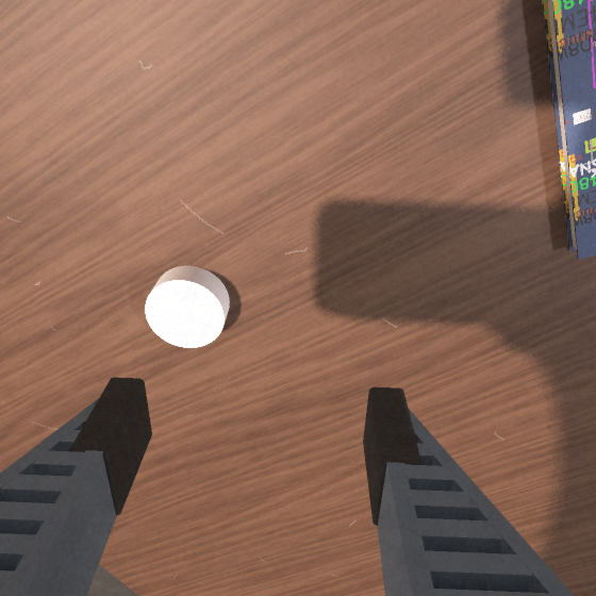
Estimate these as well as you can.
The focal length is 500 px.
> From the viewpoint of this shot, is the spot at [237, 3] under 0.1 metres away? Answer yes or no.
no
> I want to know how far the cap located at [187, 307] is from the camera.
0.233 metres
